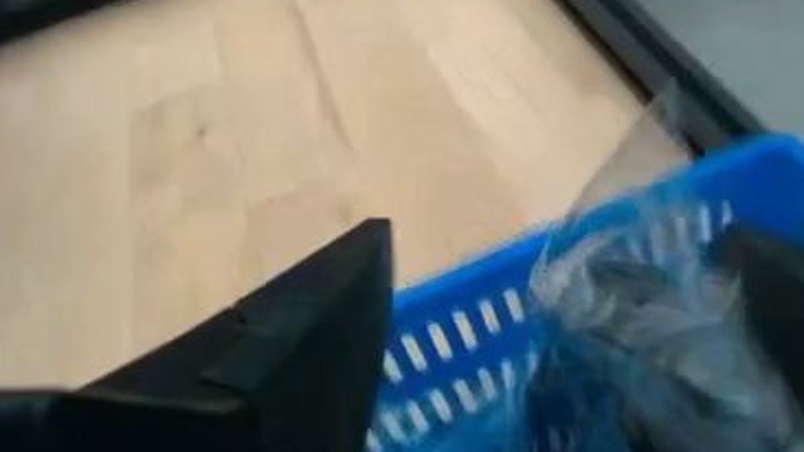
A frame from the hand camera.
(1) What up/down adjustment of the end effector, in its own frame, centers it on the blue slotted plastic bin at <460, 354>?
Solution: down 2.2in
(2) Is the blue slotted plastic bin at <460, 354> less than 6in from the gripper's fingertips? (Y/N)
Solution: Y
